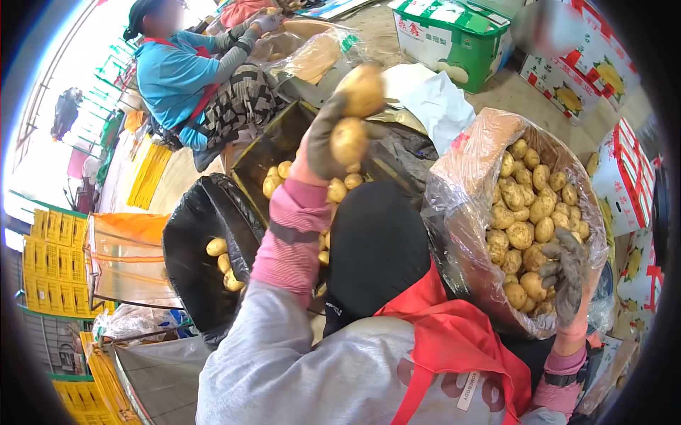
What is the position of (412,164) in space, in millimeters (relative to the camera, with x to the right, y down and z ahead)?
(273, -195, 739)

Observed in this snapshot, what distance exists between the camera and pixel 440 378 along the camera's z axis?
18.9cm

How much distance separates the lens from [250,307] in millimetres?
257

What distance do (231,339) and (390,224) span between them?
296 mm

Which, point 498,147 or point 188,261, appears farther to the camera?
point 188,261

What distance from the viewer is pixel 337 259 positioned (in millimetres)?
380

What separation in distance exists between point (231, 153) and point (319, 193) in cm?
83.3

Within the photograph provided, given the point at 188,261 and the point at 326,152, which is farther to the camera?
the point at 188,261

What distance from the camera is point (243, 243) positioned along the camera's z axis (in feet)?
1.794

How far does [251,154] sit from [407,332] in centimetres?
78.9

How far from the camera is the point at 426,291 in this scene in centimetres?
35.6

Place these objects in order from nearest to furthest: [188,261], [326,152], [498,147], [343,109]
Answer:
[343,109]
[326,152]
[498,147]
[188,261]

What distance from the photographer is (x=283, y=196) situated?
0.992 ft

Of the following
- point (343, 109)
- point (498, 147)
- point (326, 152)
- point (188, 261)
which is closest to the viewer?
point (343, 109)

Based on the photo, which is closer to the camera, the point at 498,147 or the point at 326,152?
the point at 326,152

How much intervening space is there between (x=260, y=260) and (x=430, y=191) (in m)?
0.399

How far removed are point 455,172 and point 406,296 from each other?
10.54 inches

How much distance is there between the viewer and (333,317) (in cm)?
39.8

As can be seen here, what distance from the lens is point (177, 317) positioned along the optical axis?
0.781 m

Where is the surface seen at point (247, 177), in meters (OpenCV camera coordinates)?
(-0.373, -0.169, 0.840)

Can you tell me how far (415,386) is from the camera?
160mm

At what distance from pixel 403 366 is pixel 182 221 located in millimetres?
909

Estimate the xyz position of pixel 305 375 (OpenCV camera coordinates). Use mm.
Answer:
(-29, 144, 159)
